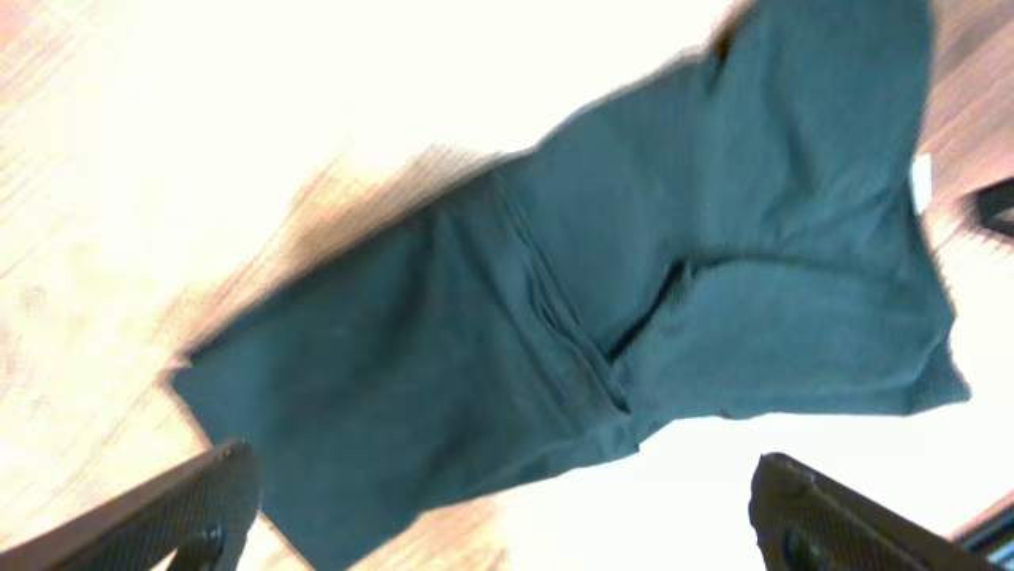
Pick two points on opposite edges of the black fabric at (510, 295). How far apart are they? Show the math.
True size: about 40.0 cm
Opposite edges: (175, 386), (907, 188)
Size in pixels = sqrt((907 - 175)^2 + (386 - 188)^2) = 758 px
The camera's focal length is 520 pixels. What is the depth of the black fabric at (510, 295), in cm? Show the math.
Depth = focal length * true size / size in pixels = 520 * 40.0 / 758 = 27.4 cm
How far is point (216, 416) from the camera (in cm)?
27.4
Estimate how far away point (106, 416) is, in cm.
26.9
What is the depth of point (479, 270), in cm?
26.3
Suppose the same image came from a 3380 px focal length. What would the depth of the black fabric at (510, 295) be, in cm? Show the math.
Depth = focal length * true size / size in pixels = 3380 * 40.0 / 758 = 178.4 cm
